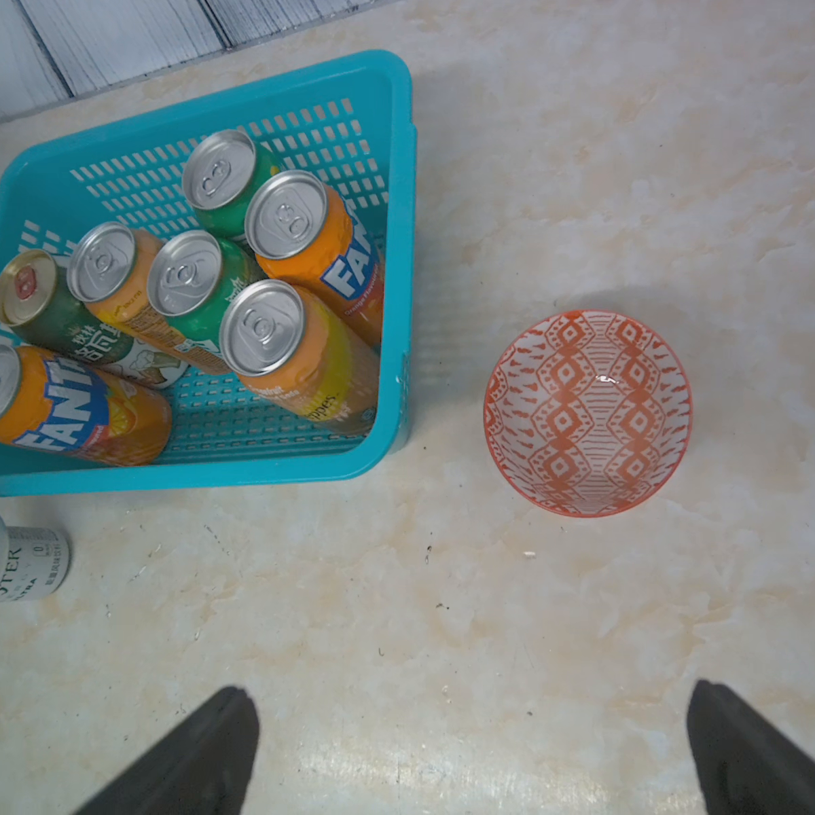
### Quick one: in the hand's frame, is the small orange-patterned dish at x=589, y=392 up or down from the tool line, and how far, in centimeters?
down by 2.5 centimetres

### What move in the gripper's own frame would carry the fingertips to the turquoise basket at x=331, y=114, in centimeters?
left by 10.4 centimetres, up by 13.1 centimetres, forward by 31.6 centimetres

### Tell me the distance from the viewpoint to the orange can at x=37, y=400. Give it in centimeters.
around 29.2 centimetres

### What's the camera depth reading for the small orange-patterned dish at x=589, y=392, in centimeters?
around 30.1 centimetres

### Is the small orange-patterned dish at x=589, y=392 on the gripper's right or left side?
right

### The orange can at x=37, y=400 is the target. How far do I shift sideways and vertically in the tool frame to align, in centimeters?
left by 28.3 centimetres, down by 2.5 centimetres

